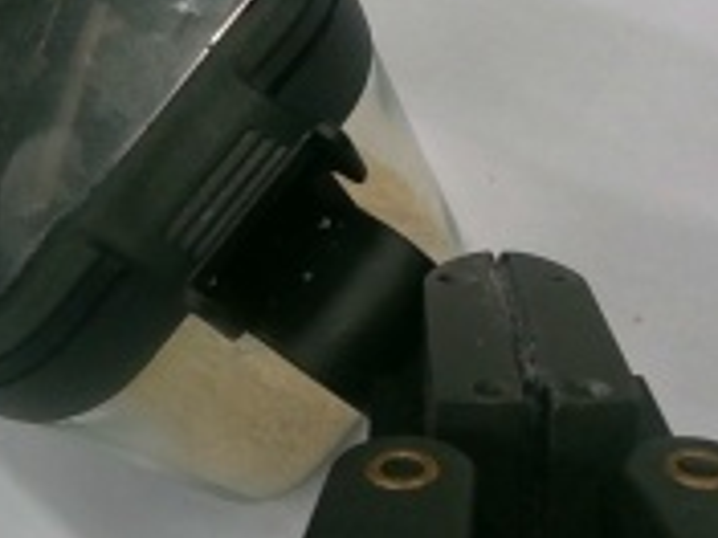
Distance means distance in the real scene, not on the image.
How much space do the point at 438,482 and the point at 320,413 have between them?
0.089 metres

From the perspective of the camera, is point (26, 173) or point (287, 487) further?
point (287, 487)

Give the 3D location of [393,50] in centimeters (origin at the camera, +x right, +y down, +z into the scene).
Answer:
(0.8, -5.1, 20.7)

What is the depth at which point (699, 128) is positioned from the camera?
6.82 inches

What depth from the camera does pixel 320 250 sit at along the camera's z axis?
86 mm

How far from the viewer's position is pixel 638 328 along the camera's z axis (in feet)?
0.526

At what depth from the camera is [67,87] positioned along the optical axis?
4.05 inches

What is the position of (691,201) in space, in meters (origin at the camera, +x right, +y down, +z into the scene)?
(0.064, -0.013, 0.167)

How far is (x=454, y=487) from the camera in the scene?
0.219ft

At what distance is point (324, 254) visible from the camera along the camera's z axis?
0.283 feet

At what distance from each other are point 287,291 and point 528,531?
0.104 feet

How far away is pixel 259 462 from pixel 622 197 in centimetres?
8.6

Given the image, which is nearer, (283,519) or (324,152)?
(324,152)

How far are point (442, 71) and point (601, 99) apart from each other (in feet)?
0.121

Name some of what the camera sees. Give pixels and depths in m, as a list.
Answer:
- jar (30, 103): 0.104 m

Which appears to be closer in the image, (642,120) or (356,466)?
(356,466)

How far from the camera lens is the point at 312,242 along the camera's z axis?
0.088m

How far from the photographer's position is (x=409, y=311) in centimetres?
8.8
